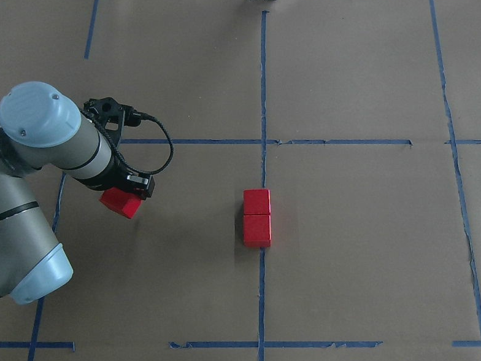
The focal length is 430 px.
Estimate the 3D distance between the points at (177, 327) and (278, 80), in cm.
55.4
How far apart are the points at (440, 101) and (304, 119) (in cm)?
30.0
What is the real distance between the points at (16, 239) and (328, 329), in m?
0.513
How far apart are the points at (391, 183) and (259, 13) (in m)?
0.512
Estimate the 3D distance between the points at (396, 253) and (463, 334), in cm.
17.9
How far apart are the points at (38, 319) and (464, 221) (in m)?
0.814
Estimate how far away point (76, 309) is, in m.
0.772
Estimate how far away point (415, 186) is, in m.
0.864
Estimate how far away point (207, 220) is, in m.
0.836
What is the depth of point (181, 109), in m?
0.927
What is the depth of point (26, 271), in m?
0.511
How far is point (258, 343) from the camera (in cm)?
75.6
